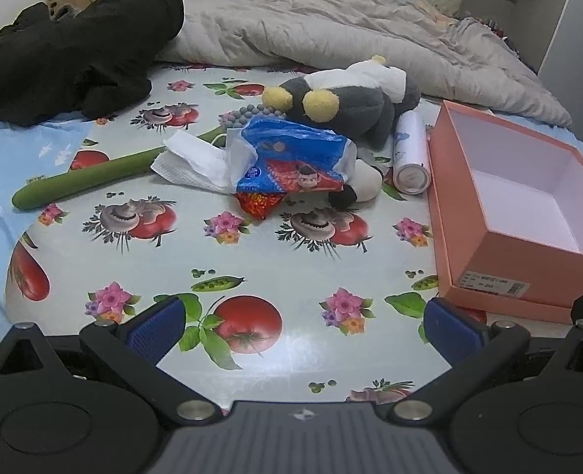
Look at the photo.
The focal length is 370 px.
How far is it from the long green cucumber toy near column 85, row 179 over to the white can near column 412, row 152?
A) 19.1 in
B) 8.7 in
C) 5.9 in
D) 12.9 in
Answer: A) 19.1 in
Distance, the empty pink box near column 528, row 211 to the wardrobe near column 577, row 5?
A) 70.0 in
B) 18.1 in
C) 9.2 in
D) 35.6 in
Answer: A) 70.0 in
The flowered plastic cloth near column 258, row 260 or the empty pink box near column 528, row 211: which one is nearer the camera?
A) the flowered plastic cloth
B) the empty pink box
Answer: A) the flowered plastic cloth
how far away is the wardrobe near column 577, row 5 from the camera in this shot
A) 23.3 in
B) 48.6 in
C) 101.3 in
D) 11.2 in
Answer: B) 48.6 in
Of the two, the white can near column 412, row 152 and the blue tissue pack near column 293, row 159, which one is farther back?
A) the white can
B) the blue tissue pack
Answer: A) the white can
